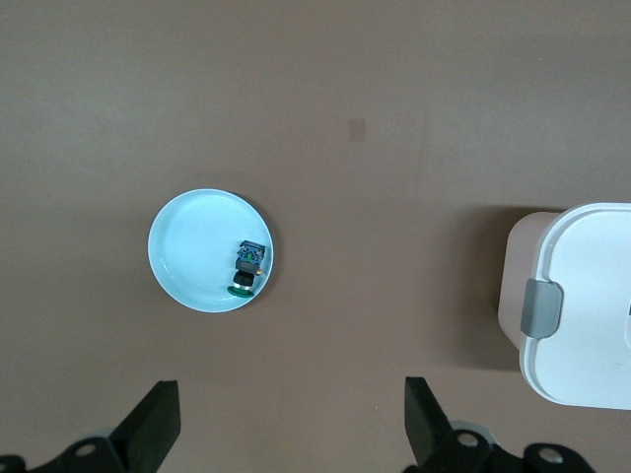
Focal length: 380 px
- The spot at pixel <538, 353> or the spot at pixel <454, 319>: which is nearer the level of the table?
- The spot at pixel <454, 319> is lower.
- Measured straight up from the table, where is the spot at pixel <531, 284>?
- Its height is 145mm.
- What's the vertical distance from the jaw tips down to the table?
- The tips are 406mm up.
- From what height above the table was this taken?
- The camera is at 557mm.
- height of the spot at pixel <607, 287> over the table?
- Its height is 158mm.
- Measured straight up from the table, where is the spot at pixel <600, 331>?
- Its height is 158mm.
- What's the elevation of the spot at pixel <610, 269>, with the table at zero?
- Its height is 158mm.
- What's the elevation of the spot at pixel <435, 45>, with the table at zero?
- It's 0mm up.
